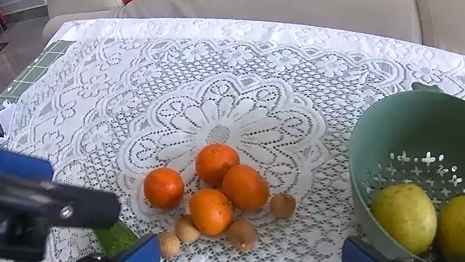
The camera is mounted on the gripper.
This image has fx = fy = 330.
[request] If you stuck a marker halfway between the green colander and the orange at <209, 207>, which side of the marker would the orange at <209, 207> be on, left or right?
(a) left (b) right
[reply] a
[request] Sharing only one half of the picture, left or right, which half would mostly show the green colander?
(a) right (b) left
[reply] a
